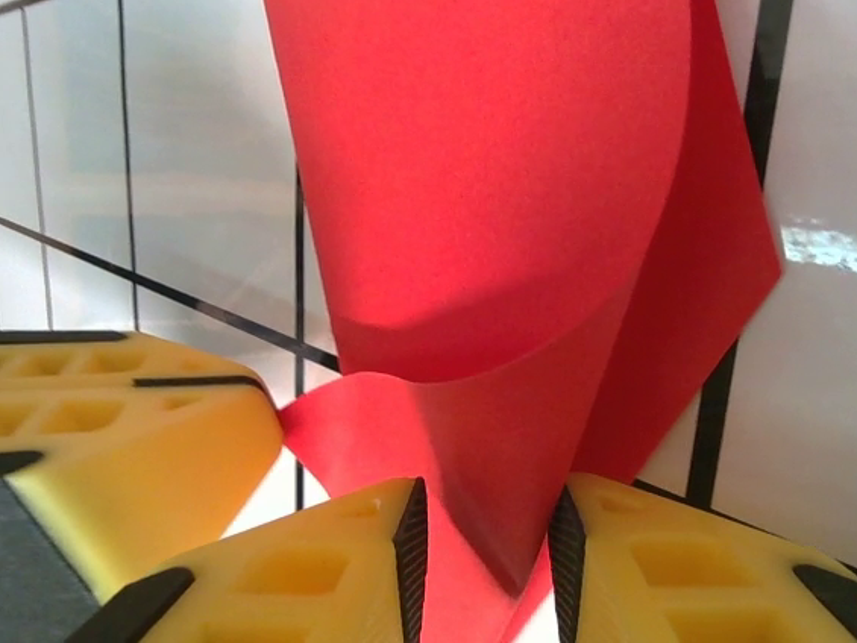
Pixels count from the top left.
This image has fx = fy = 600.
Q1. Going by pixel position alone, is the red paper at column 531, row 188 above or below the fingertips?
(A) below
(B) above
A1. B

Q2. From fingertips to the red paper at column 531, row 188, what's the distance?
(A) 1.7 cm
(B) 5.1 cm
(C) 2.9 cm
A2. B

